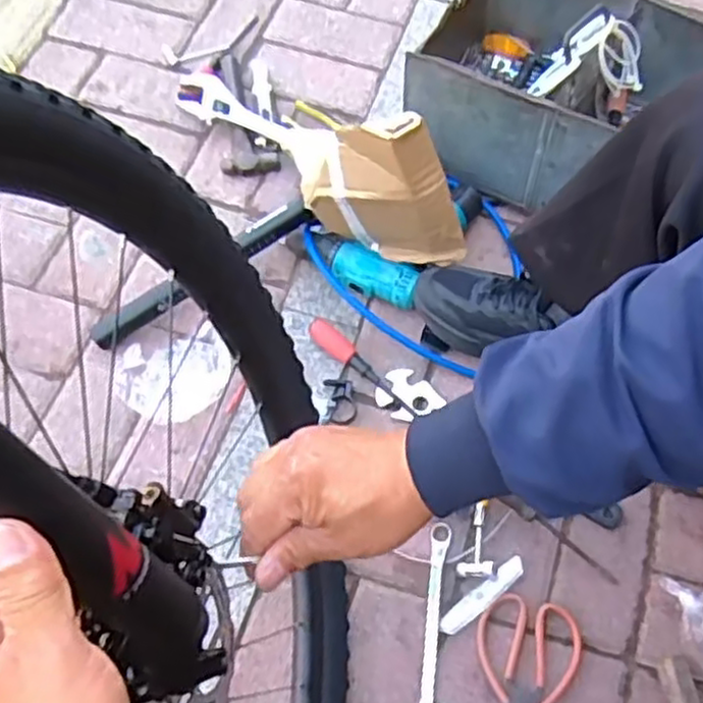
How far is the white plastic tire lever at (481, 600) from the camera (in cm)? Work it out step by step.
Edge pixels: (442, 632), (521, 560)
True span ≈ 11.6 cm
Span in the image = √((521 − 442)² + (632 − 560)²) = 107 px
Focal length ≈ 740 px
Depth = focal length × true span ÷ span in the image = 740 × 11.6 ÷ 107 = 80.2 cm
